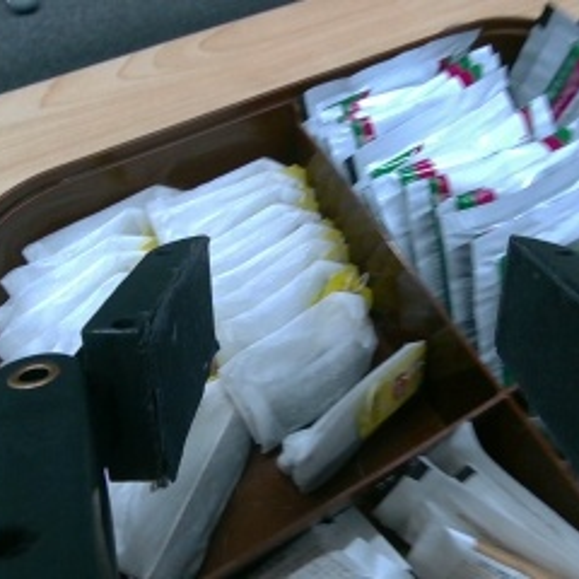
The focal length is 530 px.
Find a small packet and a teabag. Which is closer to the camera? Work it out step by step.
Small packet: at (319, 447), depth ≈ 15.2 cm
Teabag: at (290, 375), depth ≈ 17.2 cm
Depths: 15.2 < 17.2
Closer: small packet
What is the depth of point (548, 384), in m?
0.093
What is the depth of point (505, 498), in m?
0.135
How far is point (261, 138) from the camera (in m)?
0.195
